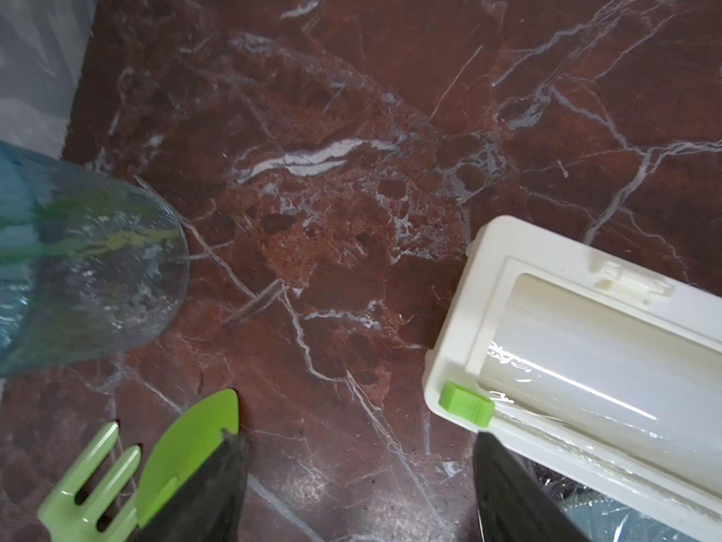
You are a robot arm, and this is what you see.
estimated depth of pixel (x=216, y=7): 26 cm
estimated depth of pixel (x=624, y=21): 21 cm
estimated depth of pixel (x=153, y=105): 27 cm
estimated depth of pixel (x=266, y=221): 25 cm
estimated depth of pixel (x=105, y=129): 27 cm
